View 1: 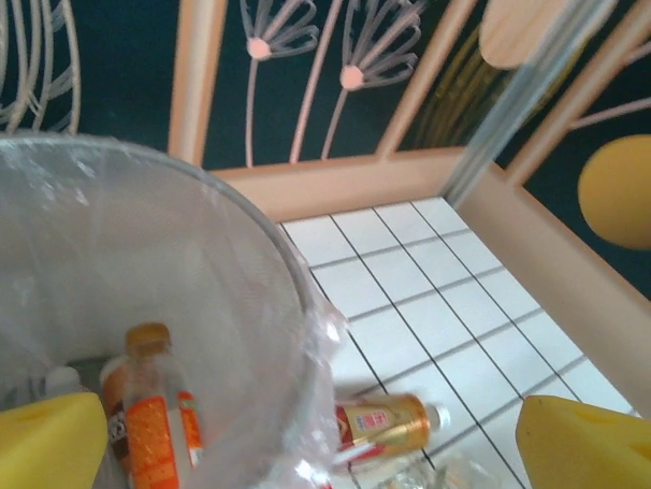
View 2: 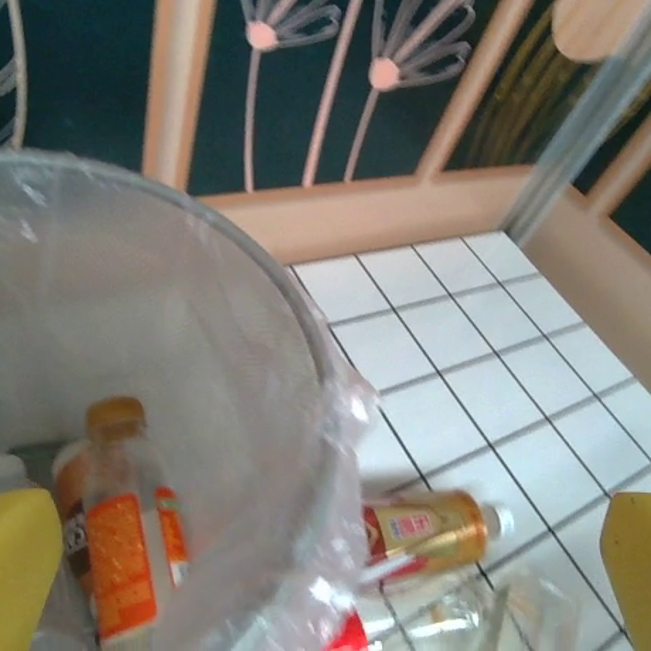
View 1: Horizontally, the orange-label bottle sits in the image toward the left.
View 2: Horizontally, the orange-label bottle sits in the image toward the left.
